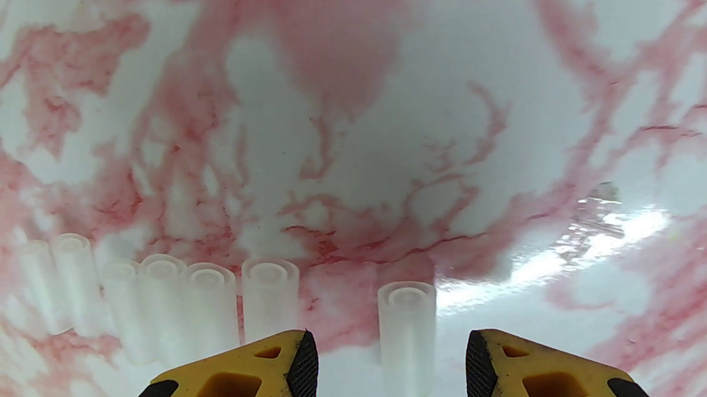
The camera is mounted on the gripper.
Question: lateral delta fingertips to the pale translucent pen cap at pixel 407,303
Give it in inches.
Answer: Right 0.4 in

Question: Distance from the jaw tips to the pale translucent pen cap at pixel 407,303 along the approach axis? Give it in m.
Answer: 0.015 m

